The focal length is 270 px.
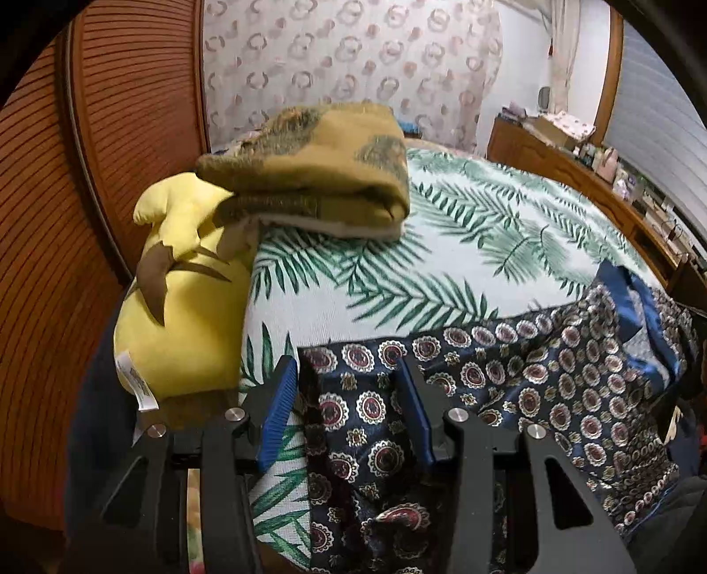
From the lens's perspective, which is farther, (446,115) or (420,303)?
(446,115)

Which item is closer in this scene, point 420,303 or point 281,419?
point 281,419

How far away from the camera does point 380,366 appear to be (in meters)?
0.12

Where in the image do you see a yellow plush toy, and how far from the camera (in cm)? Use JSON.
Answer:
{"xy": [177, 304], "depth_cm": 24.5}

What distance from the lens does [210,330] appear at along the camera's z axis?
0.836ft

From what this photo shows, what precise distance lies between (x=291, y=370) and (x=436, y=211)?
214mm

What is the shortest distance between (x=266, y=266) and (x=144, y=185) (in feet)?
2.46

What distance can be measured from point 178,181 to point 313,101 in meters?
1.75

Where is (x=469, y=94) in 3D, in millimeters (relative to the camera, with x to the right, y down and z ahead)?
(951, -1590, 1532)

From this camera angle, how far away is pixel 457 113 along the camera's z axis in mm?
1663

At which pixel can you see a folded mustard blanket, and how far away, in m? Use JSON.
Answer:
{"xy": [318, 168], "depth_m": 0.177}

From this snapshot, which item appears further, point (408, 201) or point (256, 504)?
point (408, 201)

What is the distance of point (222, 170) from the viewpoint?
0.592ft

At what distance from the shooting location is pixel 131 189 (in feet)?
1.75

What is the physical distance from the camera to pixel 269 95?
149.4 cm

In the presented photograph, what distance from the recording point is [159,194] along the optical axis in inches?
12.68

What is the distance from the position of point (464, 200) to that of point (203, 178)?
0.27m

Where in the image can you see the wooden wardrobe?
(101, 132)

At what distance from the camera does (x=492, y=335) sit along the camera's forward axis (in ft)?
0.47

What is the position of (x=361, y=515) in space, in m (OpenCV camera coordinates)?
(0.005, 0.082, 0.079)
